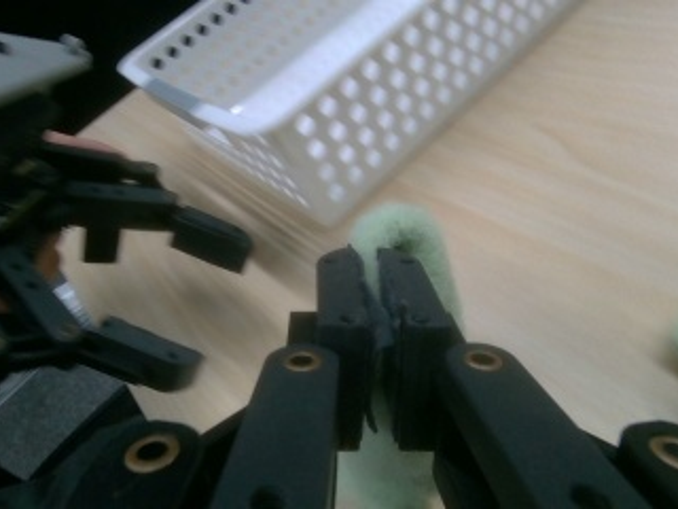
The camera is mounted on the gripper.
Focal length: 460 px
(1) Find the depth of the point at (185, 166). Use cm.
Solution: 37.9 cm.
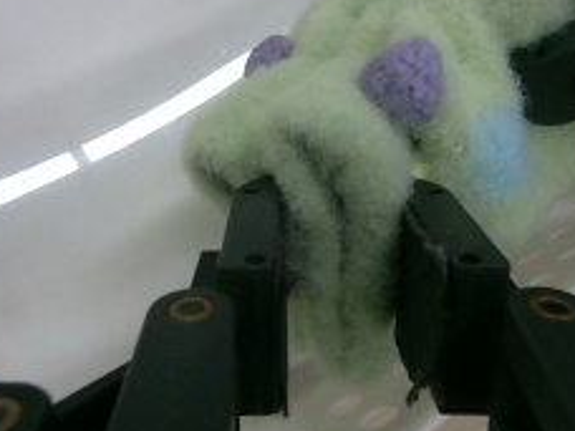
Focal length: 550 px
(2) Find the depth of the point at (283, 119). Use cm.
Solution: 9.2 cm.
